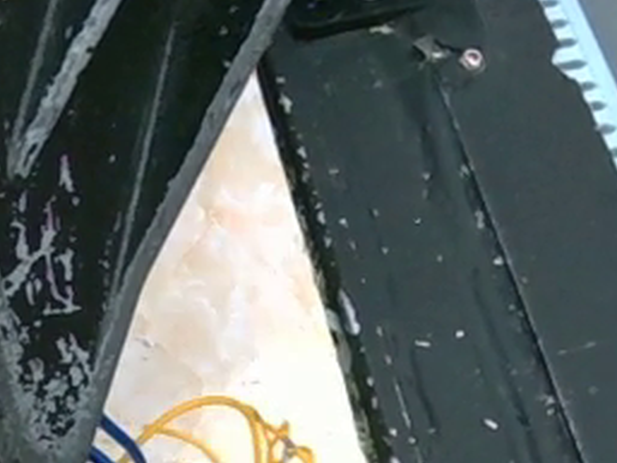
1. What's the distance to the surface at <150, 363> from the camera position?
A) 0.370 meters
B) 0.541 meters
A) 0.370 meters
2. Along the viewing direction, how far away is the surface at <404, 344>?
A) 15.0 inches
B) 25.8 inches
A) 15.0 inches
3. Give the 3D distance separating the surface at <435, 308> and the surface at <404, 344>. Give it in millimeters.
18 millimeters
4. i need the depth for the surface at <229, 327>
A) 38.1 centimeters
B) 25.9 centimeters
A) 38.1 centimeters
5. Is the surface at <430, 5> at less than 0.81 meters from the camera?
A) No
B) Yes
B) Yes
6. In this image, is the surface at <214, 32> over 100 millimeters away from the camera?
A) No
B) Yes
B) Yes
